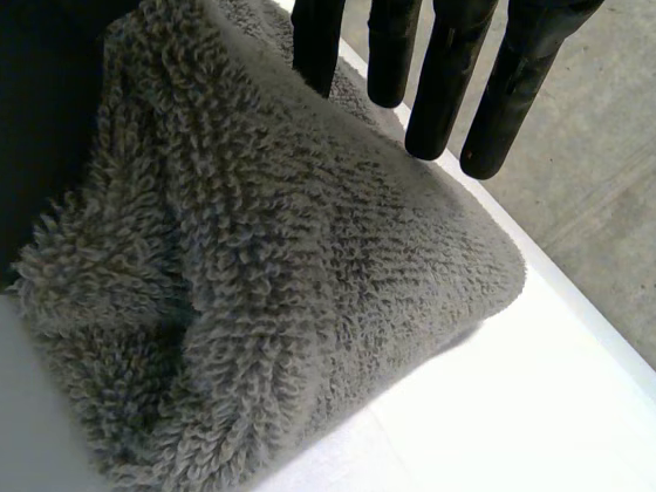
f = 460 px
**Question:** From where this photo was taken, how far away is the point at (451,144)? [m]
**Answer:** Around 0.706 meters.

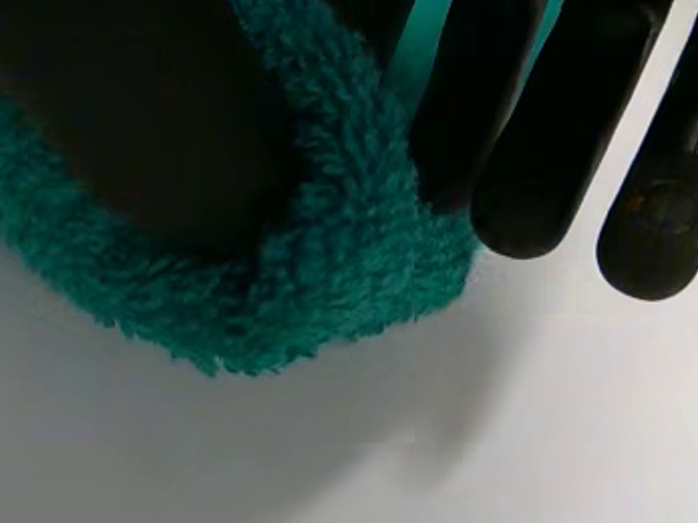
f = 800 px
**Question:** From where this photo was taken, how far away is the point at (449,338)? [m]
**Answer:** Around 0.175 meters.

